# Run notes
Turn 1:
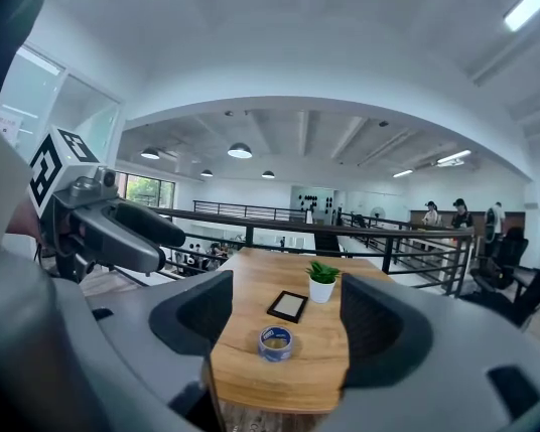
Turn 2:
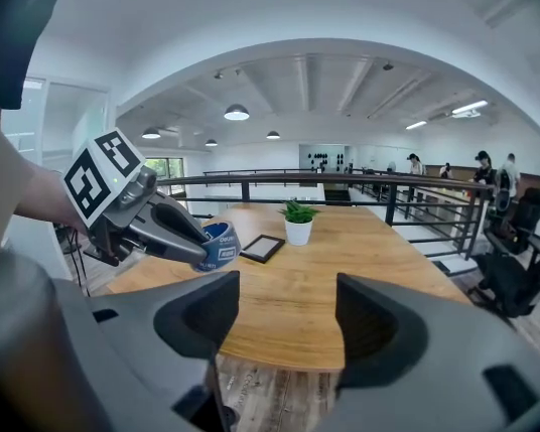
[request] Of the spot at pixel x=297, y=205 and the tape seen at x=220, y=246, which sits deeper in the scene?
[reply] The spot at pixel x=297, y=205 is farther.
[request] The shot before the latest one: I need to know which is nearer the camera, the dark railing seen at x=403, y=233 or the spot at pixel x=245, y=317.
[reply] I'd say the spot at pixel x=245, y=317.
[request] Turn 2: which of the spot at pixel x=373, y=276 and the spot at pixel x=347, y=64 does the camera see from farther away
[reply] The spot at pixel x=347, y=64, I'd say.
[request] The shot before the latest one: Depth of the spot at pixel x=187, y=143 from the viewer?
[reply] Approximately 4.94 metres.
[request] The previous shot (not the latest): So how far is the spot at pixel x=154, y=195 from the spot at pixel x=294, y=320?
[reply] Looks like 7.55 metres.
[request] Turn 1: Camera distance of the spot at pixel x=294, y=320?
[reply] Looks like 0.45 metres.
